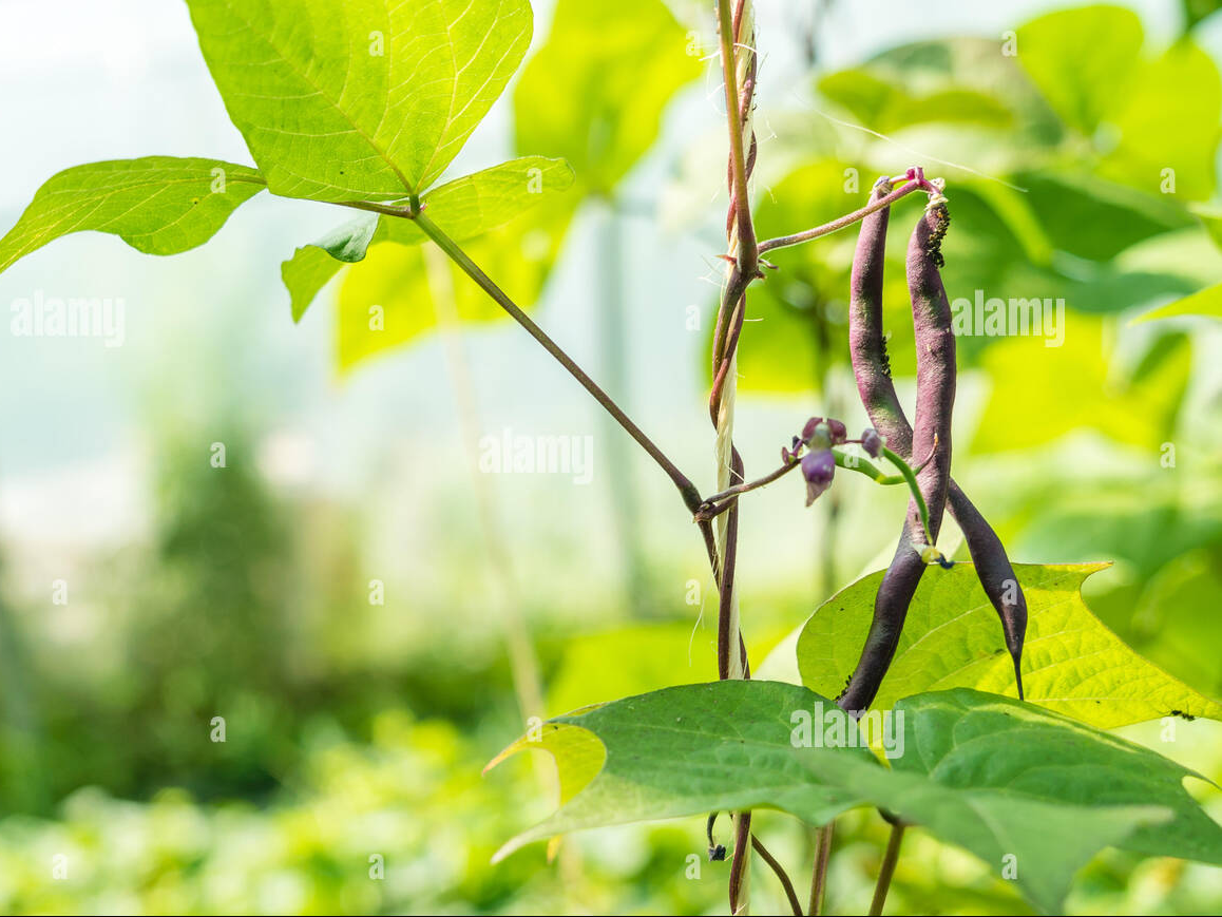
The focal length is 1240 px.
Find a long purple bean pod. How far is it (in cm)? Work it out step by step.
Location: (900, 430)
Edges: (871, 195), (1019, 696)
Span in pixels = √((1019 - 871)² + (696 - 195)²) = 522 px
Physical span ≈ 13.0 cm
Distance = focal length × physical span / span in pixels = 1240 × 13.0 / 522 = 30.9 cm
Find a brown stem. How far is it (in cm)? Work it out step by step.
Location: (558, 356)
Edges: (416, 213), (701, 501)
Span in pixels = √((701 - 416)² + (501 - 213)²) = 405 px
Physical span ≈ 10.0 cm
Distance = focal length × physical span / span in pixels = 1240 × 10.0 / 405 = 30.6 cm
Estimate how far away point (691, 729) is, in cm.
28.0
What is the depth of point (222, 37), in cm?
27.4
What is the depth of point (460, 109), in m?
0.310
